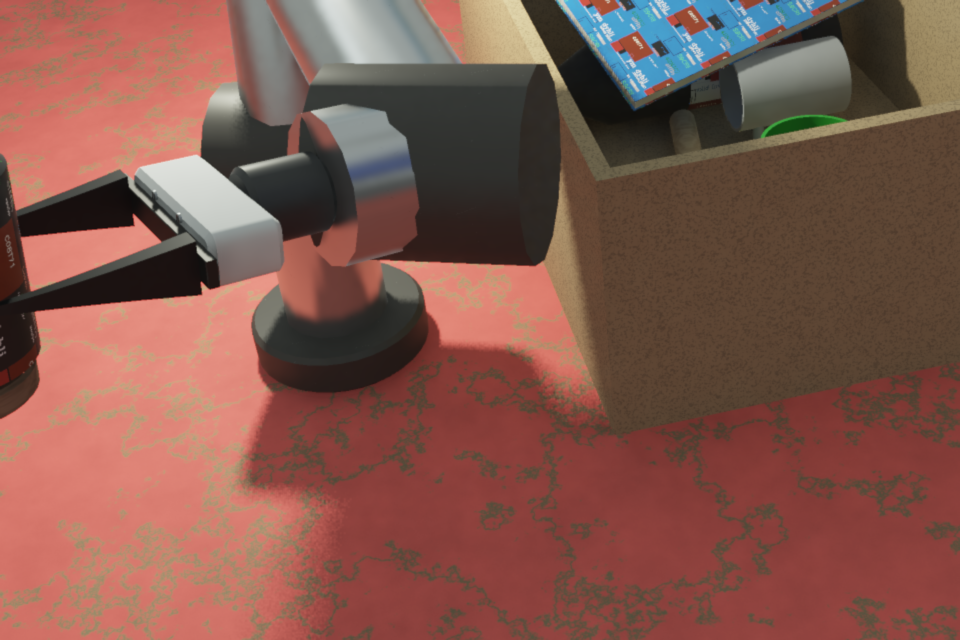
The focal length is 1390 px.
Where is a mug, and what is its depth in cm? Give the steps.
Pixel: (786, 84)
Endpoints: (723, 106), (848, 65)
Size in the image = √((848 - 723)² + (106 - 65)²) = 132 px
True size ≈ 12.2 cm
Distance from the camera = focal length · true size / size in the image = 1390 · 12.2 / 132 = 128.5 cm
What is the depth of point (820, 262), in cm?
97.4
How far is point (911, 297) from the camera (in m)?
1.009
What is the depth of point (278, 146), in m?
1.006
